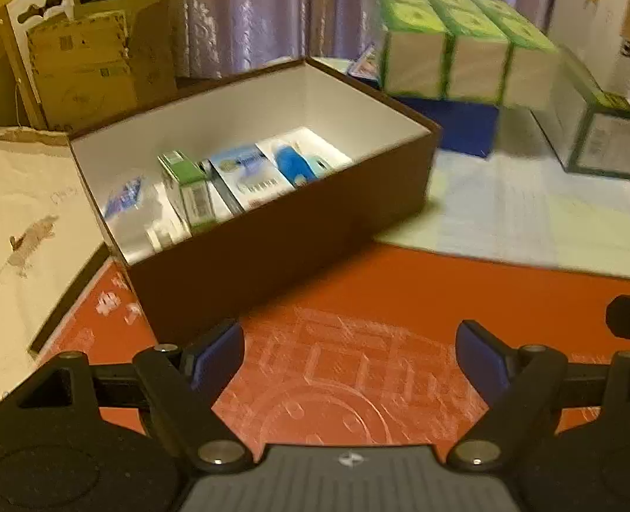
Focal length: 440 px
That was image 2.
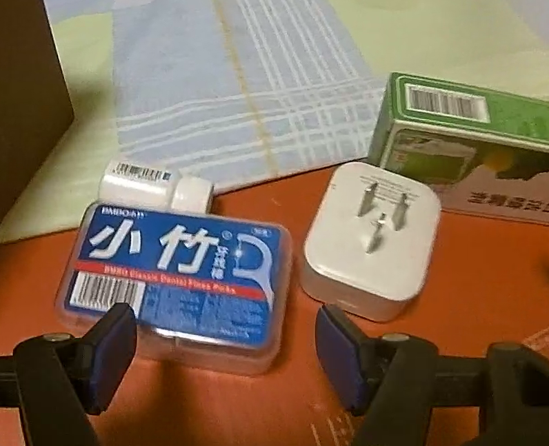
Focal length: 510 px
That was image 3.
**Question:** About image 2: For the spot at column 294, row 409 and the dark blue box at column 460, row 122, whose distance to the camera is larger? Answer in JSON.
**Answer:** {"value": "dark blue box at column 460, row 122"}

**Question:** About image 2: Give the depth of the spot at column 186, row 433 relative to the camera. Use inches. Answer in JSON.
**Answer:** {"value_in": 2.7}

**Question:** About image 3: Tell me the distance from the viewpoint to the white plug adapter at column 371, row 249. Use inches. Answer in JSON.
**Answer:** {"value_in": 7.8}

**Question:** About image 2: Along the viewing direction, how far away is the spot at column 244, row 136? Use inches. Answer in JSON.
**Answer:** {"value_in": 22.9}

